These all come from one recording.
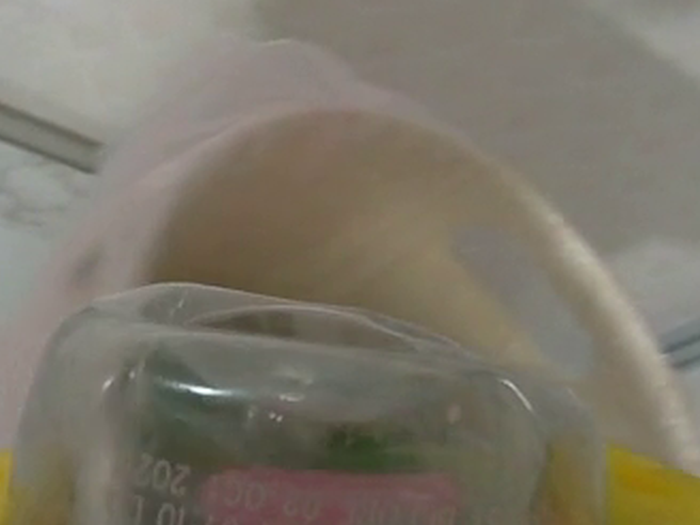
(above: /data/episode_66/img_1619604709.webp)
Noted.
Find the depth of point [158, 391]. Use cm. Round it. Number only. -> 7
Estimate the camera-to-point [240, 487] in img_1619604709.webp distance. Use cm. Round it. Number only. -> 6
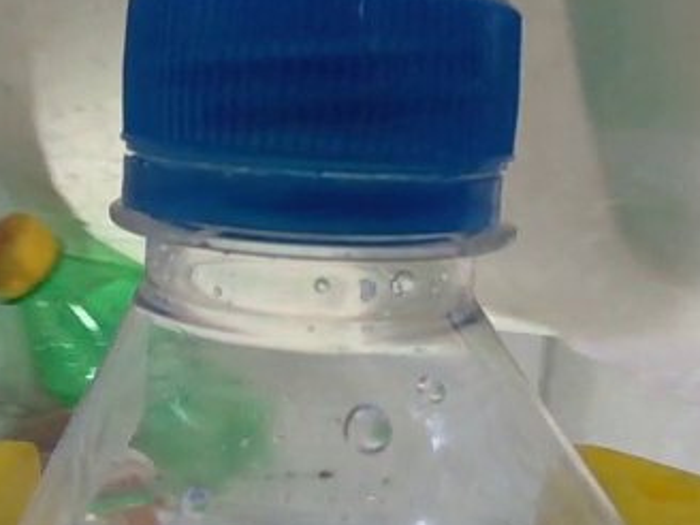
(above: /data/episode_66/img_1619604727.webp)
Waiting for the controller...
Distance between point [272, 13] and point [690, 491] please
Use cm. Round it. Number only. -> 6
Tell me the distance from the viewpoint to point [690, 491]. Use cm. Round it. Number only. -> 8
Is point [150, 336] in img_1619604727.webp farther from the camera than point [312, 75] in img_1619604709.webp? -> no
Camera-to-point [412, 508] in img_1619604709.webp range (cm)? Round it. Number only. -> 7
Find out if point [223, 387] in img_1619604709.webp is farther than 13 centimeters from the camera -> no
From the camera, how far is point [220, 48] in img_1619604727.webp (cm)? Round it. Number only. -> 8
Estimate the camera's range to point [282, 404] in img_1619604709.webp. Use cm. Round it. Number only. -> 7
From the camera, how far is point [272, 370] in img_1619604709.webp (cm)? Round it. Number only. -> 7
